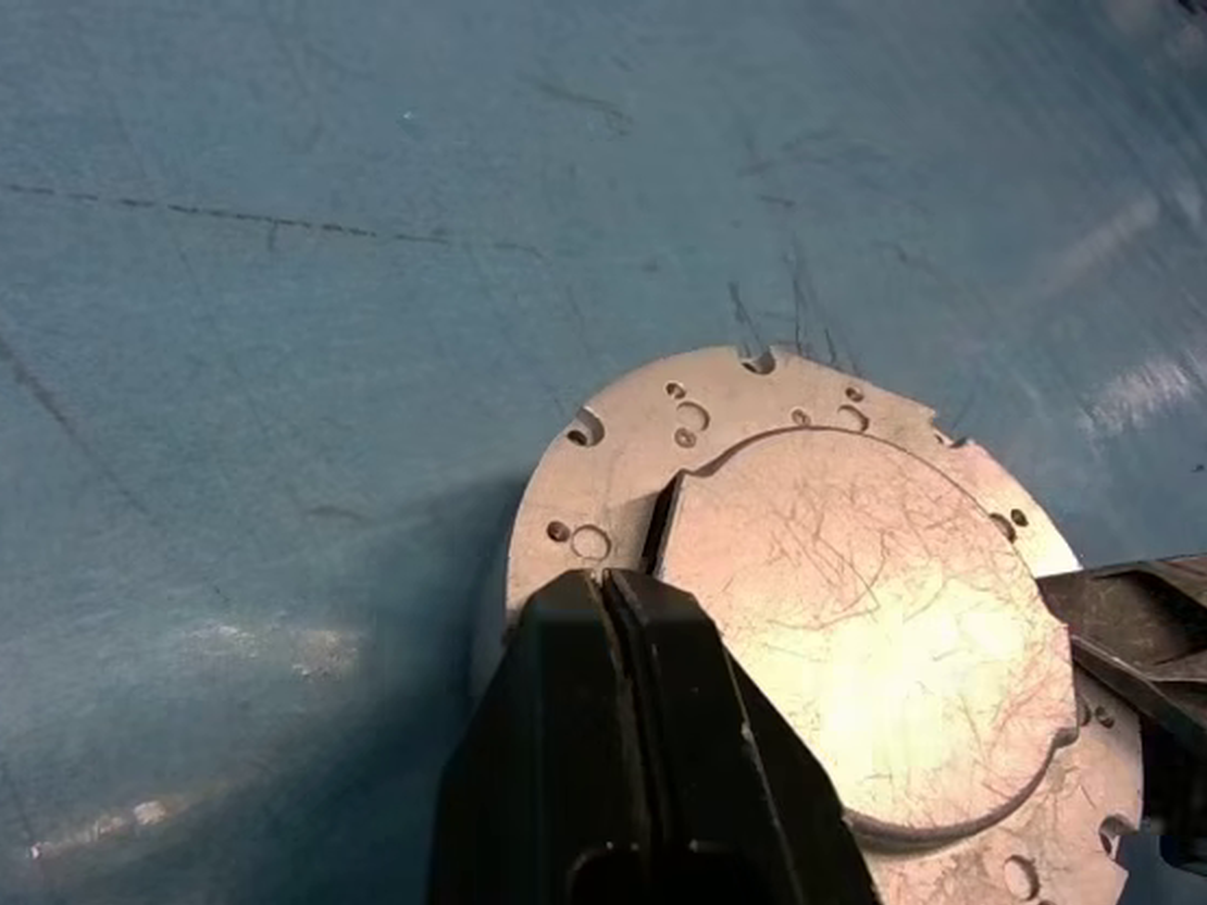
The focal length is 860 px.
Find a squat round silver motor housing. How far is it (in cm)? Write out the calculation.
Location: (864, 555)
Edge pixels: (559, 436), (1115, 851)
Apparent size = sqrt((1115 - 559)^2 + (851 - 436)^2) = 694 px
Real size ≈ 9.7 cm
Depth = focal length * real size / apparent size = 860 * 9.7 / 694 = 12.0 cm
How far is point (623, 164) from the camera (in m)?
0.208
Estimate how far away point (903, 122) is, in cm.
31.1
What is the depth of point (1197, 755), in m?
0.124
